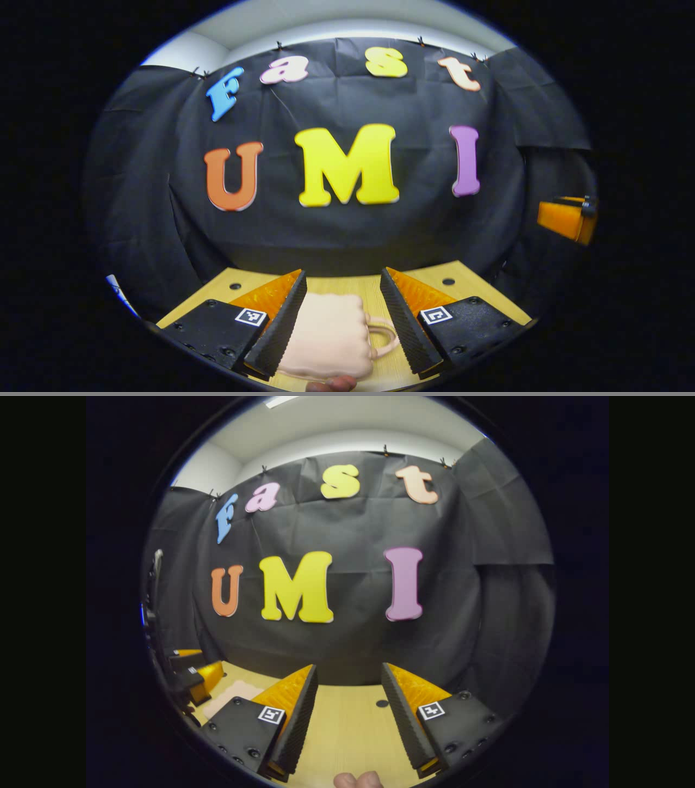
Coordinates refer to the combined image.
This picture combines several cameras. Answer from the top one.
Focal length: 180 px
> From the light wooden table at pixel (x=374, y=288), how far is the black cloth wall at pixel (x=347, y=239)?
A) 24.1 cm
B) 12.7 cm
A) 24.1 cm
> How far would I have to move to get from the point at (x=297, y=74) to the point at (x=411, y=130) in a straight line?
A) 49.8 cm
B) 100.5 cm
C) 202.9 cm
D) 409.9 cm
A) 49.8 cm
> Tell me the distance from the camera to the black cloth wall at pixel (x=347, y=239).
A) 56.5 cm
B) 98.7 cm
A) 56.5 cm
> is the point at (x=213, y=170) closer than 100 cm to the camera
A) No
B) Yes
B) Yes
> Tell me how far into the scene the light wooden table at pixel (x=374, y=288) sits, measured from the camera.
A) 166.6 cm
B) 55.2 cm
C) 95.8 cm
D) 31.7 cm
B) 55.2 cm
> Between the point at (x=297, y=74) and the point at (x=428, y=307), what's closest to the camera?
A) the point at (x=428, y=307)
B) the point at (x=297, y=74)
A) the point at (x=428, y=307)
